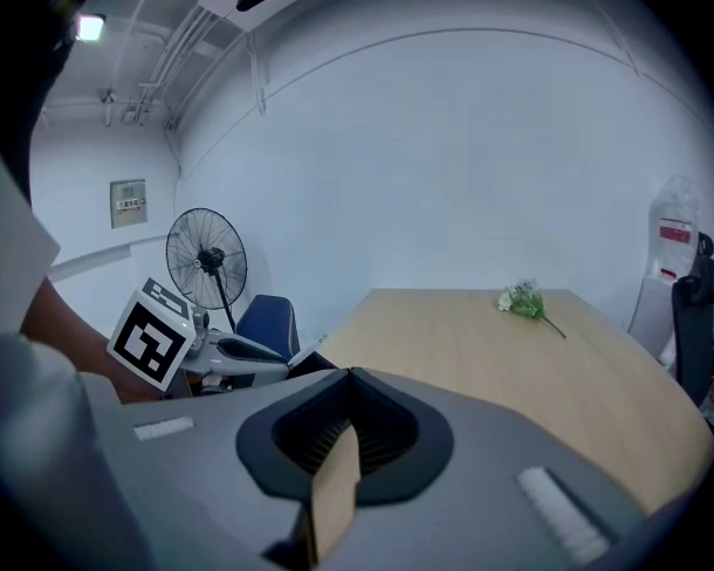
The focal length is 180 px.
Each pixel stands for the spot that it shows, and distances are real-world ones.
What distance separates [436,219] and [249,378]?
2.747 feet

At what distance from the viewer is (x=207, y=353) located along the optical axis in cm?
14.3

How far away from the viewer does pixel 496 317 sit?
50.4cm

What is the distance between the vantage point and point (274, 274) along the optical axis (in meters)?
1.224

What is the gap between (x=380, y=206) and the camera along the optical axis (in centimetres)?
80.6

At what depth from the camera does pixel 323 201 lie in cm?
90.7

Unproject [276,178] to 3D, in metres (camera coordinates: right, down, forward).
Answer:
(-0.509, -0.688, 0.970)

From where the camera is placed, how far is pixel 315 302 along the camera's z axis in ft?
3.759

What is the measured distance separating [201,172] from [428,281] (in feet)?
7.630

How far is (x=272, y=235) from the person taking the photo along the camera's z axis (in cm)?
111.9

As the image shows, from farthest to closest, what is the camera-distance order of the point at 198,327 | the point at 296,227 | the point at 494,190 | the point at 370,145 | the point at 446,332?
the point at 296,227 > the point at 370,145 > the point at 494,190 > the point at 446,332 > the point at 198,327

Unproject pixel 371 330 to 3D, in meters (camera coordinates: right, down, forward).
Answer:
(0.047, 0.145, 0.561)

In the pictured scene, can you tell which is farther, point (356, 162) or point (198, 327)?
point (356, 162)

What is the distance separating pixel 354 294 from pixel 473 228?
0.689 m

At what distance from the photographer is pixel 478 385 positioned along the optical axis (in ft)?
0.960

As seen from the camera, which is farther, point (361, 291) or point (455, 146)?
point (361, 291)

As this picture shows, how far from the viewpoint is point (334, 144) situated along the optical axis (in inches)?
30.79

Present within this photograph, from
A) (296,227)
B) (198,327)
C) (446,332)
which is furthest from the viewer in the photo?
(296,227)

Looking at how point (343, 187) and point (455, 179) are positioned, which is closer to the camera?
point (455, 179)

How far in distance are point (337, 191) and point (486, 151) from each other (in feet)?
2.384

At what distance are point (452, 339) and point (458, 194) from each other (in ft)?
1.986

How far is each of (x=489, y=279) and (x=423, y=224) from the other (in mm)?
400

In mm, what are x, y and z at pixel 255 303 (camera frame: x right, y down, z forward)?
(-531, 97, 851)
